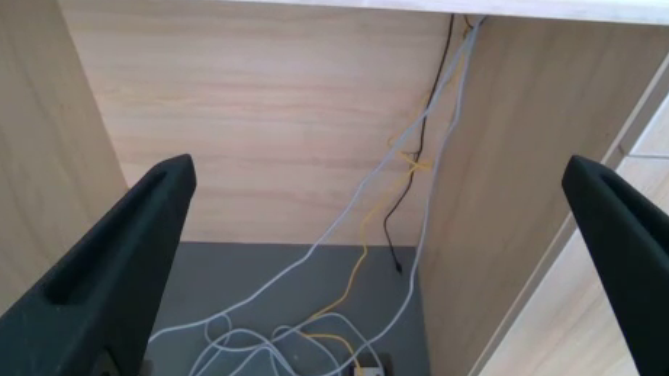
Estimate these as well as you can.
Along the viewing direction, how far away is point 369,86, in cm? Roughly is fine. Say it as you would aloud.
Ninety-seven centimetres.
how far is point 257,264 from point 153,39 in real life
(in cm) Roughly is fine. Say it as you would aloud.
Sixty-one centimetres.
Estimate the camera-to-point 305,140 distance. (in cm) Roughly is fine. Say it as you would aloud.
One hundred seven centimetres.
